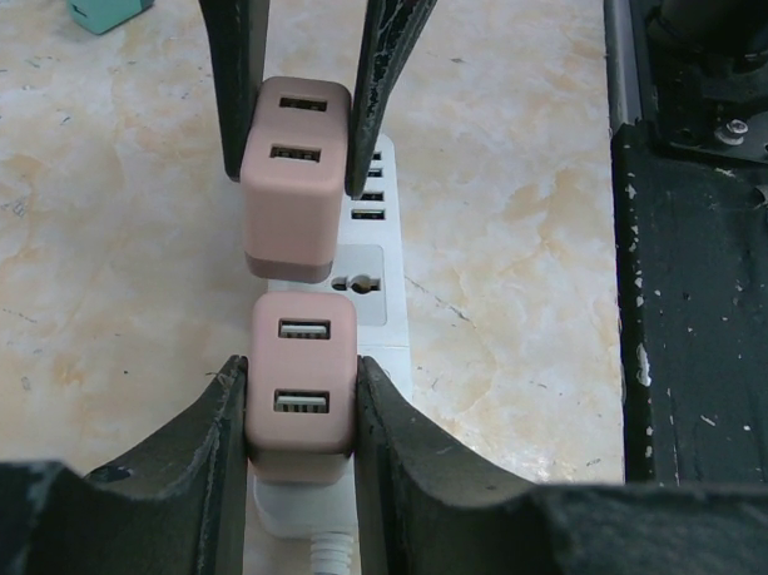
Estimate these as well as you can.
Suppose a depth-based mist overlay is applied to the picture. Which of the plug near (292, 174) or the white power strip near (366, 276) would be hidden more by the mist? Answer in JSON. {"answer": "the white power strip"}
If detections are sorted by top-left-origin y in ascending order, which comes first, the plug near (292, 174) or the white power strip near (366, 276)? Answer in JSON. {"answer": "the plug"}
